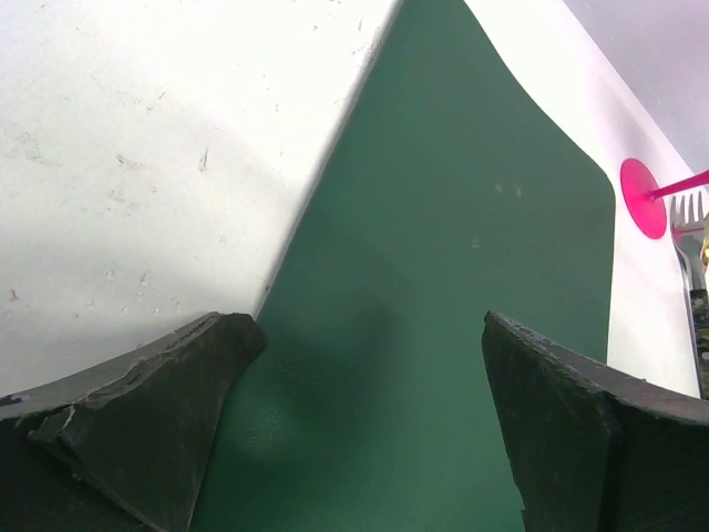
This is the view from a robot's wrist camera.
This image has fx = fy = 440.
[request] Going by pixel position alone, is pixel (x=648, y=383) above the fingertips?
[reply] No.
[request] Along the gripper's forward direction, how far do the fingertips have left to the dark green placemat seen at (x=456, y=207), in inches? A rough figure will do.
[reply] About 3in along the axis.
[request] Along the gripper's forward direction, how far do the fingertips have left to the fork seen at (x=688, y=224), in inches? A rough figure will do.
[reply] About 8in along the axis.
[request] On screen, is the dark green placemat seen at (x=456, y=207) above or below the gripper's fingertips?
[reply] In the picture, the dark green placemat seen at (x=456, y=207) is above the gripper's fingertips.
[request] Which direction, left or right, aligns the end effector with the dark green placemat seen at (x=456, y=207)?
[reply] Right.
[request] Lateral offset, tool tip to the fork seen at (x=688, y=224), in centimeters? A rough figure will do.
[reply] 30cm right to line up with the fork seen at (x=688, y=224).
